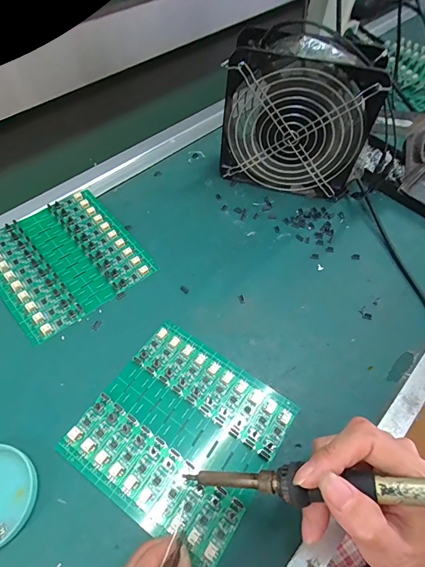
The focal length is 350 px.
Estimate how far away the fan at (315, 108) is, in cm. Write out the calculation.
Edges: (304, 21), (304, 194)
True span: about 18.9 cm
Span in pixels = 194 - 21 = 173 px
Distance = focal length * true span / span in pixels = 350 * 18.9 / 173 = 38.2 cm
